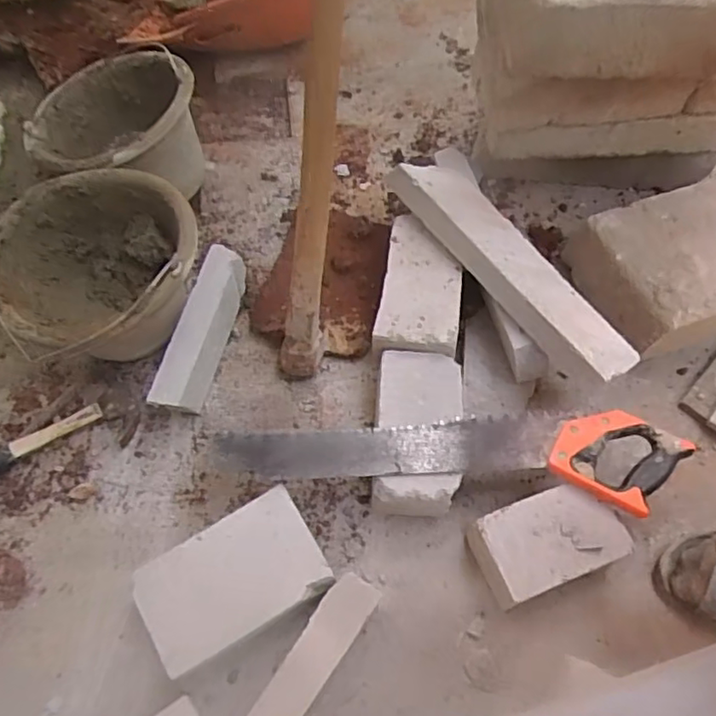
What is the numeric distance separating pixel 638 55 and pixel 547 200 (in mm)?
306

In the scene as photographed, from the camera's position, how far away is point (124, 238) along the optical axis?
831 millimetres

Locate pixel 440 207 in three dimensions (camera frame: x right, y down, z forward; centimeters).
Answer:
(10.5, -19.3, 79.6)

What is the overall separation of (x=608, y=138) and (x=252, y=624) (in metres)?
0.79

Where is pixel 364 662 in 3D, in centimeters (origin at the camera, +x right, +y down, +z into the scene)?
(0.7, 34.5, 70.3)

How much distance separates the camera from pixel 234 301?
2.830 feet

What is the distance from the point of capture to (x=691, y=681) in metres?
0.61

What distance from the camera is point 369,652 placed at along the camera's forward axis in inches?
27.86

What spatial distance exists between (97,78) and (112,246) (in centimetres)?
31.6

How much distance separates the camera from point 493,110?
2.643ft

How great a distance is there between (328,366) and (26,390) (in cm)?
41.1

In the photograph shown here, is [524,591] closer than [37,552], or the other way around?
[524,591]

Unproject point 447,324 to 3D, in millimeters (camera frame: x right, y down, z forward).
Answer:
(113, -42, 783)

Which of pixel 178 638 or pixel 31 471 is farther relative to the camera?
pixel 31 471

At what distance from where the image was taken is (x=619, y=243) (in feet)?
2.77

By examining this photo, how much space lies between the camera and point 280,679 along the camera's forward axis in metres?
0.62

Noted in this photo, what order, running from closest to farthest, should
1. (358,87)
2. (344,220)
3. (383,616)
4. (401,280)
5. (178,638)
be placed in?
1. (178,638)
2. (383,616)
3. (401,280)
4. (344,220)
5. (358,87)

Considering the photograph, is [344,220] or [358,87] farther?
[358,87]

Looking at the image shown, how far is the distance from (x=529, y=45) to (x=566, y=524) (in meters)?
0.55

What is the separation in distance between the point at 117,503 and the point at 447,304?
48.6 centimetres

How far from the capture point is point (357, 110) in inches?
43.62

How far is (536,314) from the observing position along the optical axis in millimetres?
752

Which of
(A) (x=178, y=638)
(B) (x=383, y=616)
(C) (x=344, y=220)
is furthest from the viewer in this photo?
(C) (x=344, y=220)
